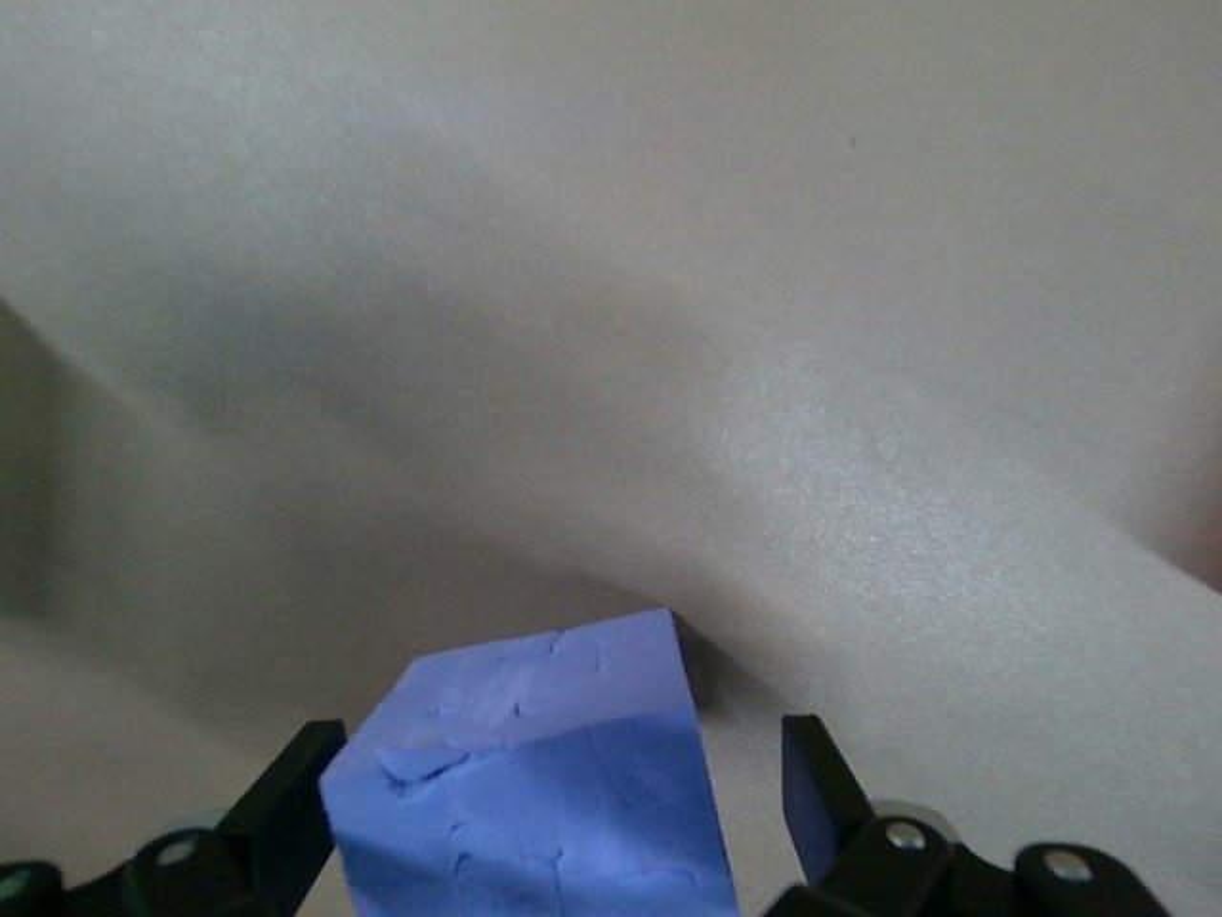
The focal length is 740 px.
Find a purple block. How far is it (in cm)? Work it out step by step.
Pixel: (527, 774)
Endpoints: (334, 834), (703, 760)
Size in pixels = sqrt((703 - 334)^2 + (834 - 760)^2) = 376 px
Real size ≈ 5.9 cm
Distance from the camera = focal length * real size / size in pixels = 740 * 5.9 / 376 = 11.6 cm
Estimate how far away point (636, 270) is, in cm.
16.8
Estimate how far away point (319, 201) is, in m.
0.168
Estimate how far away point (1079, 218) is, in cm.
16.5
